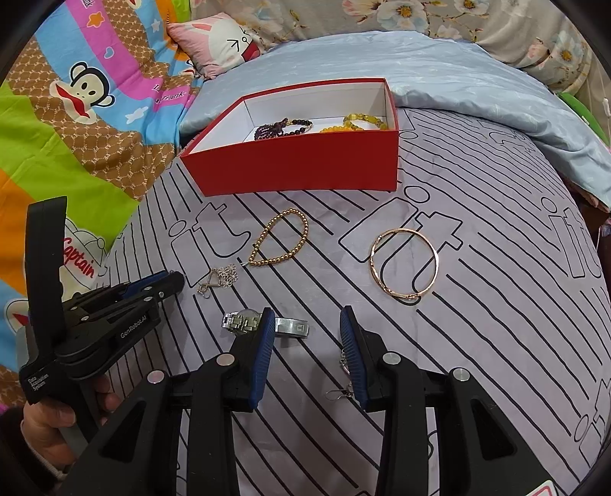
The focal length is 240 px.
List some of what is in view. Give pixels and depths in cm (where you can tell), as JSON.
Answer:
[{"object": "gold bead bracelet", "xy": [281, 239]}, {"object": "pale blue blanket", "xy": [439, 73], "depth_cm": 32.7}, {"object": "dangly earring", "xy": [349, 392]}, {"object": "steel watch", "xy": [244, 322], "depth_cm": 16.1}, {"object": "silver flower pendant", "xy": [220, 278], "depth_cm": 20.0}, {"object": "cartoon monkey quilt", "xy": [76, 126]}]

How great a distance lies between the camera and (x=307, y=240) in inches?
7.88

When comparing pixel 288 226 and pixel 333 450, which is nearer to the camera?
pixel 333 450

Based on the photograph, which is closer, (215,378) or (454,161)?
(215,378)

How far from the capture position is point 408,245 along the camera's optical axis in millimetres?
176

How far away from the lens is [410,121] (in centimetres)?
27.6

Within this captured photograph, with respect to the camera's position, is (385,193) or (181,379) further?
(385,193)

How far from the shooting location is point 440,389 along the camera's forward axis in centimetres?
6.4

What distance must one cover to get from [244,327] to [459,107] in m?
0.42

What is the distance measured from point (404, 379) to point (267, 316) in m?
0.07

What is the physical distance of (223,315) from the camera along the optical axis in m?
0.17

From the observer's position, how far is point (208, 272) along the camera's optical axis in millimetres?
207

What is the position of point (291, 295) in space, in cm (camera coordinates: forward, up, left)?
(17.7, -2.9, 1.1)

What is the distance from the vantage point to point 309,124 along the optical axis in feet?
1.02

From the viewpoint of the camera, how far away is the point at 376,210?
20.1 centimetres

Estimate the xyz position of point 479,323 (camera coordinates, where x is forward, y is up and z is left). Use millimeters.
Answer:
(129, -47, -122)

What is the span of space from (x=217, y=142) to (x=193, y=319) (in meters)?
0.23
